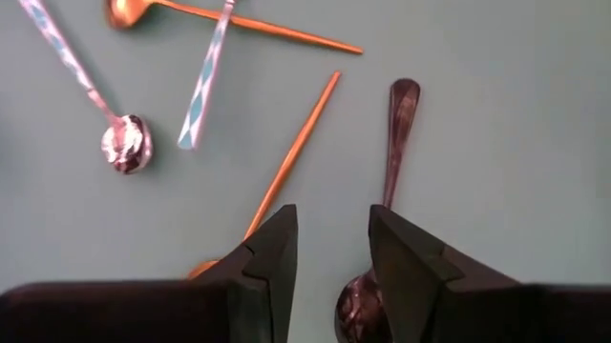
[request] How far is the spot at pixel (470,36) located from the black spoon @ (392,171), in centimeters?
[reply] 11.4 cm
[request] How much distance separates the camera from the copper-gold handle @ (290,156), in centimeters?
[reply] 22.4 cm
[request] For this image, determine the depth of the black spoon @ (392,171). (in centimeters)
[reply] 21.7 cm
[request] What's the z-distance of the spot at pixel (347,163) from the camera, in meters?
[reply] 0.223 m
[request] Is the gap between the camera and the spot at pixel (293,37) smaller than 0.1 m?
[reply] no
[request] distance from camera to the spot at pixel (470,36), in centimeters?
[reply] 22.1 cm
